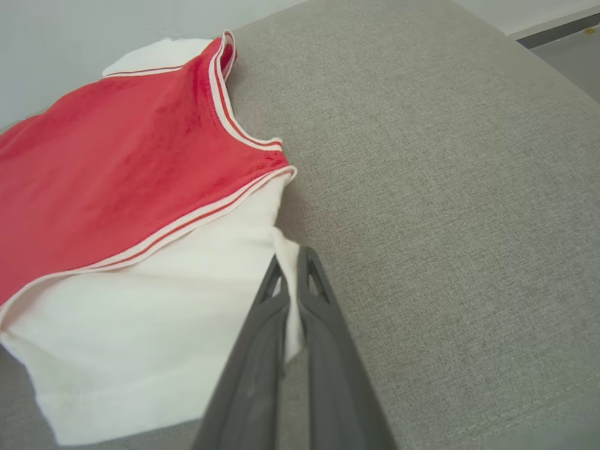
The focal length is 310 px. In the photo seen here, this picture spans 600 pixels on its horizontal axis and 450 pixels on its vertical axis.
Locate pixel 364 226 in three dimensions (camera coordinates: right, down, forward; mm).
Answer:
(43, 1, 204)

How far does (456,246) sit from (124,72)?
0.372 m

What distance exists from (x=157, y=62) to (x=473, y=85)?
0.310 metres

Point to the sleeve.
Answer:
(167, 294)

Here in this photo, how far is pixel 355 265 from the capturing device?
0.192 meters

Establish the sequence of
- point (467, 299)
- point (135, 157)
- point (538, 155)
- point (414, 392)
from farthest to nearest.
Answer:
point (135, 157) > point (538, 155) > point (467, 299) > point (414, 392)

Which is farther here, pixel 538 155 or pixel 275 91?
pixel 275 91

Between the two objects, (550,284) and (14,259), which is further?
(14,259)

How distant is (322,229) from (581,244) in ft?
0.520

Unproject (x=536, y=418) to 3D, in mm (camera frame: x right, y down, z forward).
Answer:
(118, 96, 137)

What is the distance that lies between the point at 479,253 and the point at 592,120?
15.2cm

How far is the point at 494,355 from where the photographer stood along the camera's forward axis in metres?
0.154

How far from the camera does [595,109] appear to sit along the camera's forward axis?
22.9 centimetres

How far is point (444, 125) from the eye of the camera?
237 mm

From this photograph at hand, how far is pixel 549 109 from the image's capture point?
234mm

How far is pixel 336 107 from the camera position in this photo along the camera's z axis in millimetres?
267

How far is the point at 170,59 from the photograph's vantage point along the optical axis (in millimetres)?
328

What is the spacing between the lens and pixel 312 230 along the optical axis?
0.209 metres
